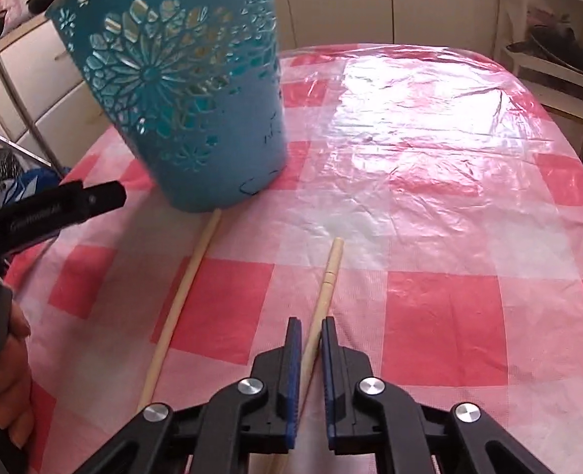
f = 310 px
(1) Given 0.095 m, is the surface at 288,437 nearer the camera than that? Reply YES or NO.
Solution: YES
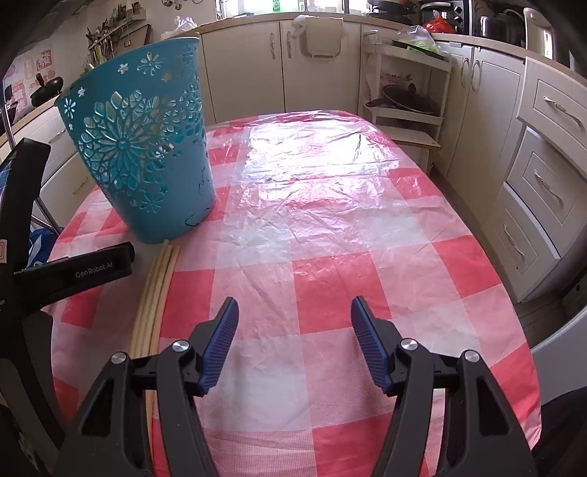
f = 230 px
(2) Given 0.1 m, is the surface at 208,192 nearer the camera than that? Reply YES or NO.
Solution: NO
